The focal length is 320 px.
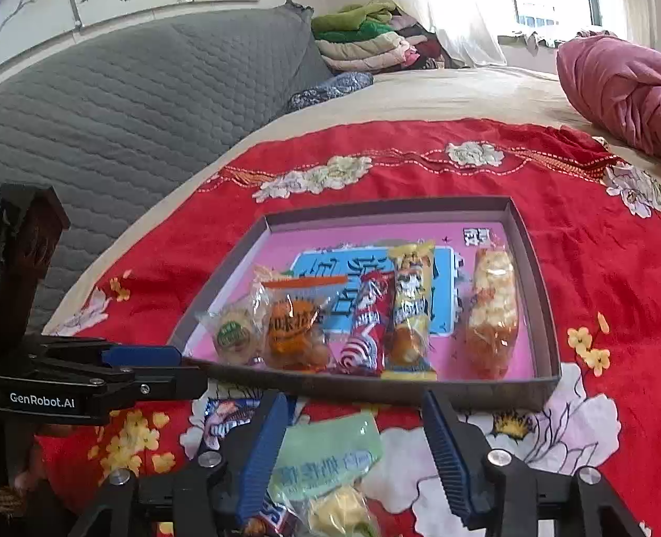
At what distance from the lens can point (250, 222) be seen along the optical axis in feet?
1.489

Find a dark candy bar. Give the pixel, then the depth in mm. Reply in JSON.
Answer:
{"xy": [269, 528], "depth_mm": 123}

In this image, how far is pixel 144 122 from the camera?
0.710 meters

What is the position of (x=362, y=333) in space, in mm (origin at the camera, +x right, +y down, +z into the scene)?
(22, 44, 215)

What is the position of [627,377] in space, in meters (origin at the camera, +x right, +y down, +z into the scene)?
(0.204, 0.067, 0.140)

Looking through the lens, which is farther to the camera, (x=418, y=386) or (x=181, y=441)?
(x=181, y=441)

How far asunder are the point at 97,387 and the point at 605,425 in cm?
26.8

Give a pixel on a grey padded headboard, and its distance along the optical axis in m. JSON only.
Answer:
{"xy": [115, 115], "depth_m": 0.630}

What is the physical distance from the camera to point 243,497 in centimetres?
6.2

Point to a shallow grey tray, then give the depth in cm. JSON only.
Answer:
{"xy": [545, 314], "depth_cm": 18.5}

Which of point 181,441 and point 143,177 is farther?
point 143,177

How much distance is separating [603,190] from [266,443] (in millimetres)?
479

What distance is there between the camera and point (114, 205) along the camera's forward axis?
25.29 inches

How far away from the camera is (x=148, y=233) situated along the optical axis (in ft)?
1.768

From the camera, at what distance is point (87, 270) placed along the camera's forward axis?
1.829ft

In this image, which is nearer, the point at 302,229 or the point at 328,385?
the point at 328,385

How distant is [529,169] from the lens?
0.381 m

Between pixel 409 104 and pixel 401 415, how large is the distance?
89.0cm

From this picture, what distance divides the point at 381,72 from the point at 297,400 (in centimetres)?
189.4

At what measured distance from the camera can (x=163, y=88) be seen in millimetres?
754

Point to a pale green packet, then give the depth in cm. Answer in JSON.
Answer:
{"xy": [329, 455], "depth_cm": 16.1}
